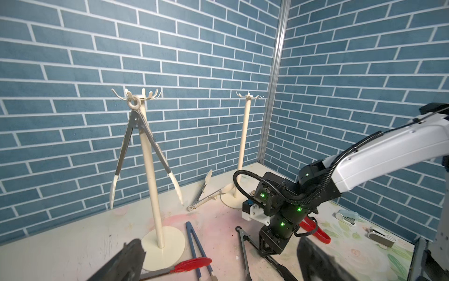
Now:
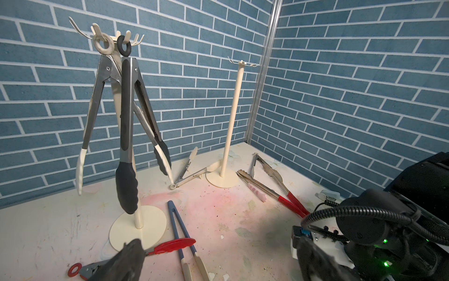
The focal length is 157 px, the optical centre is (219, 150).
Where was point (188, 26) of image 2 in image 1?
[202, 68]
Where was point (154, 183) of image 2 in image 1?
[173, 205]
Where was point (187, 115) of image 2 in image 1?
[202, 141]
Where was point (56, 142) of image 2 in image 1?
[95, 171]
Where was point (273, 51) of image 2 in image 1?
[279, 78]
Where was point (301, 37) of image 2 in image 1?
[304, 65]
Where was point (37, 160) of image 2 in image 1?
[79, 187]
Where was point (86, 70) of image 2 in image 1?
[121, 112]
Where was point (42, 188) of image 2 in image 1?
[81, 211]
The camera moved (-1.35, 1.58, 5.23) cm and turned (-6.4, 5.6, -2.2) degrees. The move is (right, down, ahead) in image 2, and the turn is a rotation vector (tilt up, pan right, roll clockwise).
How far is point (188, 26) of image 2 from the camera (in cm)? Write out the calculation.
In image 1: (202, 68)
Lens distortion: small, but non-square pixels can throw off triangulation
Depth by eye ≈ 56.2 cm
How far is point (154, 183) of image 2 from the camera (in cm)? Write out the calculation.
In image 1: (173, 205)
Lens distortion: small
With the camera's turn undone = (173, 205) rotated by (6.4, -5.6, 2.2) degrees = (156, 185)
Parallax in x = 156 − 154 = 2 px, too small to triangulate
Depth by eye ≈ 56.7 cm
